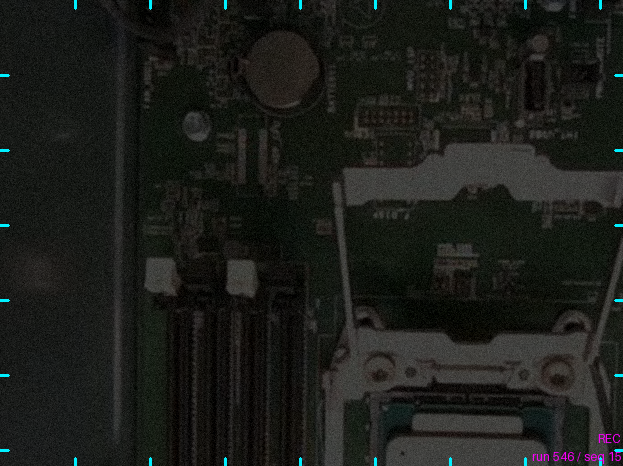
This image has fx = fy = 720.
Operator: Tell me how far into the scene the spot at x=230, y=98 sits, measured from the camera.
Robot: 8 inches
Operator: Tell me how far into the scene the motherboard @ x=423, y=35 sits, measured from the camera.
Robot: 8 inches
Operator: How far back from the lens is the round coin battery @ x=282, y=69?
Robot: 8 inches
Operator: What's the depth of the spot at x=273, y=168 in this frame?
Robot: 8 inches
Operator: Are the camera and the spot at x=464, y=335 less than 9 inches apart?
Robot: yes
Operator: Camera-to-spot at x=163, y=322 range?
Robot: 8 inches
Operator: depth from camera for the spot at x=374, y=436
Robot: 7 inches
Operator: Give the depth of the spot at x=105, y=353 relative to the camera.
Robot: 8 inches
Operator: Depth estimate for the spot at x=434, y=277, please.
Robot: 7 inches
